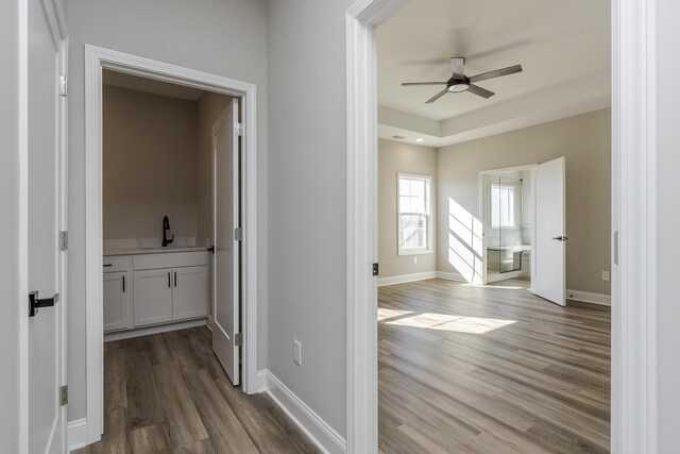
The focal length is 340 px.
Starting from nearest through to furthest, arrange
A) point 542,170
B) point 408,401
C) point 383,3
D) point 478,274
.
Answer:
point 383,3
point 408,401
point 542,170
point 478,274

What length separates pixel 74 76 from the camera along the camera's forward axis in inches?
72.3

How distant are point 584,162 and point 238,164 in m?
4.93

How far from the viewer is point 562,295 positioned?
4.72m

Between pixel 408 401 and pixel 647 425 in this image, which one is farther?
pixel 408 401

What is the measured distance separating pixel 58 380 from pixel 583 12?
450cm

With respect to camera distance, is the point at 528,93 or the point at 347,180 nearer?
the point at 347,180

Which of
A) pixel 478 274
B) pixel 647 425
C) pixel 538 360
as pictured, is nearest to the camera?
pixel 647 425

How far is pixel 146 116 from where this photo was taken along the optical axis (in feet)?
13.6

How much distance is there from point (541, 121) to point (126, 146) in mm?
5832

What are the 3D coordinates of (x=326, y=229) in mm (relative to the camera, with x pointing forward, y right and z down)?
(1812, -70, 11)

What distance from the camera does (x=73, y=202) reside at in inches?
71.9

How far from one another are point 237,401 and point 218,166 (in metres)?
1.84

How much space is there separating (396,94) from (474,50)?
1.34 meters

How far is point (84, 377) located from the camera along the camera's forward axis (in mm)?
1850

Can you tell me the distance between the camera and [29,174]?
3.64 feet

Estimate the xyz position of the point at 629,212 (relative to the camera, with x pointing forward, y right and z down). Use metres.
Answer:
(0.77, 0.65, -0.03)

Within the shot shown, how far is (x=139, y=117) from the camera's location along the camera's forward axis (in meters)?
4.12

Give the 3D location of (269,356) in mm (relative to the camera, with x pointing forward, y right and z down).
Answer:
(2402, -495, 908)

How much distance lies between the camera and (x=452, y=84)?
374 cm

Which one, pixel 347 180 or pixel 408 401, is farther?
pixel 408 401

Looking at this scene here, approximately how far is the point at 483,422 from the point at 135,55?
9.67 feet

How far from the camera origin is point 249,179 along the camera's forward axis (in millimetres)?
2354
